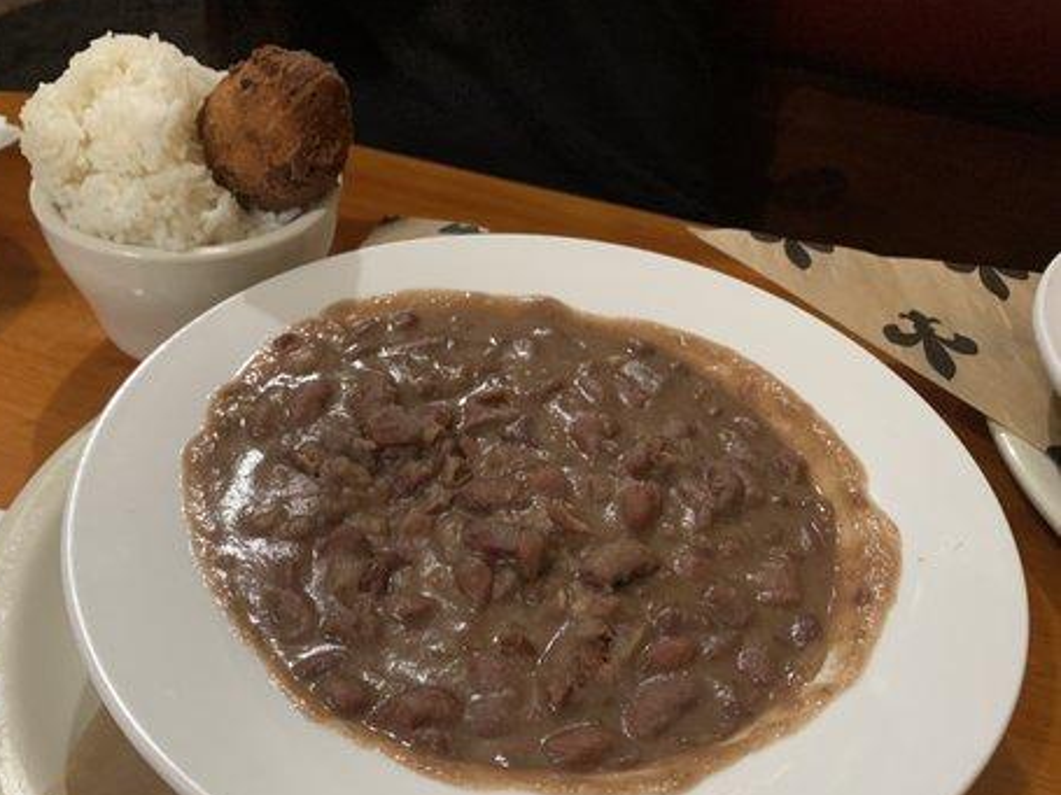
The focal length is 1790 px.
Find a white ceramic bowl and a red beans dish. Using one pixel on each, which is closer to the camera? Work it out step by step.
White ceramic bowl: at (176, 276), depth ≈ 56.7 cm
Red beans dish: at (535, 537), depth ≈ 49.2 cm
Comparison: 49.2 < 56.7
Closer: red beans dish
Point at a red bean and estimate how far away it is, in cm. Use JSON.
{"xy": [418, 709], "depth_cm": 45.6}
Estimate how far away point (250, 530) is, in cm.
49.8
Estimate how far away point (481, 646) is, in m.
0.477
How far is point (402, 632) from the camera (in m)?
0.480
